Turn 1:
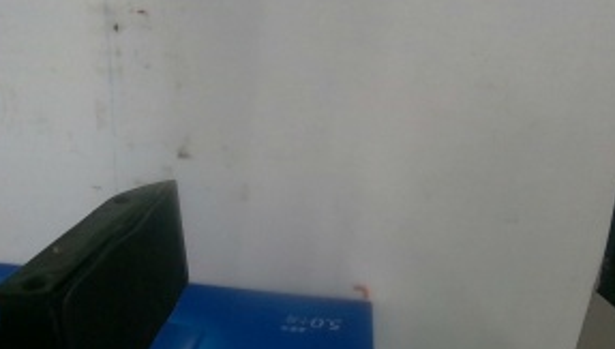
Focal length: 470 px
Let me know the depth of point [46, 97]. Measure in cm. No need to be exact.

I'd say 27 cm.

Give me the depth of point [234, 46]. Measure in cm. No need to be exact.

25 cm.

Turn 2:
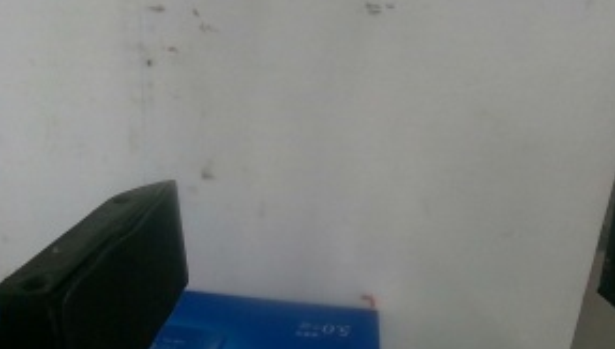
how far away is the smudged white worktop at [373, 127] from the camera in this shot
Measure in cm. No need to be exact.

Looks like 28 cm.

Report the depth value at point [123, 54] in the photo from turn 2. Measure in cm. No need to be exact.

Approximately 29 cm.

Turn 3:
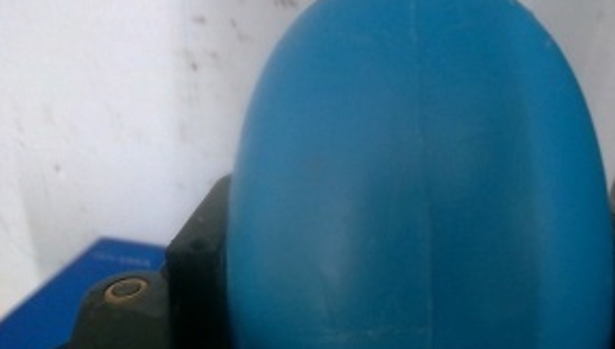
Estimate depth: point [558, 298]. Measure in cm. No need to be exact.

I'd say 6 cm.

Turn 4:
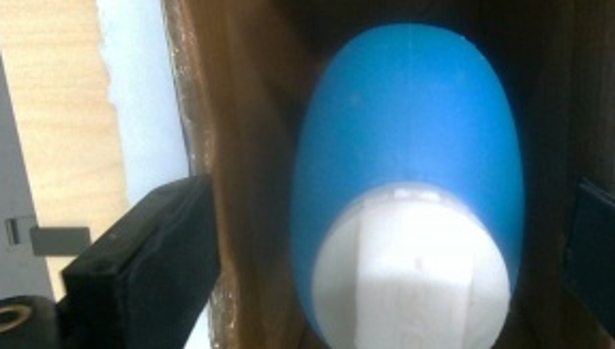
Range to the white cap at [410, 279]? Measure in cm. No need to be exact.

Close to 6 cm.

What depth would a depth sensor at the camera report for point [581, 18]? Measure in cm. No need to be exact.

Its depth is about 11 cm.

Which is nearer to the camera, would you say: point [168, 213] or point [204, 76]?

Point [168, 213], by the look of it.

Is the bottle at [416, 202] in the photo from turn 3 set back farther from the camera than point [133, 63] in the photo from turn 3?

No.

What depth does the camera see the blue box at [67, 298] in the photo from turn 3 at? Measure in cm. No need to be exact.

33 cm from the camera.

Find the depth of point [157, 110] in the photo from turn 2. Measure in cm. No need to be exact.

29 cm or so.

